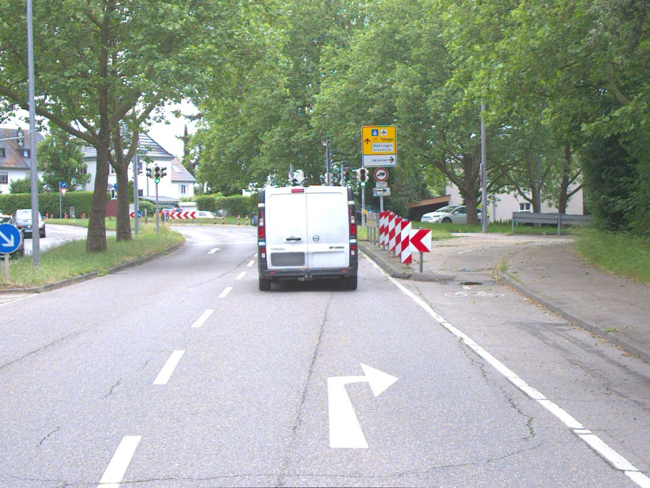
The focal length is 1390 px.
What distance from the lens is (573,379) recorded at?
12.9 metres

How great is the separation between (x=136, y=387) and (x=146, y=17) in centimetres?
3422

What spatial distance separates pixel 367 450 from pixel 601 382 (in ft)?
14.0

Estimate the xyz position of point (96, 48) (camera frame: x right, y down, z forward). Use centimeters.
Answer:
(-628, -532, 3811)

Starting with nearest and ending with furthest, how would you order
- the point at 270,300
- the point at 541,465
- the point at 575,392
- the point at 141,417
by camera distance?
the point at 541,465 < the point at 141,417 < the point at 575,392 < the point at 270,300

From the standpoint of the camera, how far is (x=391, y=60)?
79.0m

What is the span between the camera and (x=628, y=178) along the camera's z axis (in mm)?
37297

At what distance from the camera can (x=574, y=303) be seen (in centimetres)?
2115

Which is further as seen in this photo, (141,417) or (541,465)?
(141,417)

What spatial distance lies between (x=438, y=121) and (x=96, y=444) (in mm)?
68152

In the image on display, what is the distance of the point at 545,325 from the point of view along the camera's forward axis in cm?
1854

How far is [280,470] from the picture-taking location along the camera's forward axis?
8.38 metres

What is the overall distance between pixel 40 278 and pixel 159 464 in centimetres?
1953

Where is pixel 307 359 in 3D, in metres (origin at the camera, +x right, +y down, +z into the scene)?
(-0.18, 1.18, 14.29)

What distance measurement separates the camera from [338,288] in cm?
2610

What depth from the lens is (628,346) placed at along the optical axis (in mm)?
15923

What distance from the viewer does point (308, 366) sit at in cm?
1365

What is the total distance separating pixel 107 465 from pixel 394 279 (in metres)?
20.3

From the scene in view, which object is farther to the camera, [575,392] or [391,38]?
[391,38]

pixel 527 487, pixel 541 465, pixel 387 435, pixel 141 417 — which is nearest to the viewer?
pixel 527 487

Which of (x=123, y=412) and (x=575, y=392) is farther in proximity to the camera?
(x=575, y=392)

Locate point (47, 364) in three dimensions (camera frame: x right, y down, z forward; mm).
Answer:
(-2777, 1201, 13921)

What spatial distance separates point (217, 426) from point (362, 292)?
15.0 metres
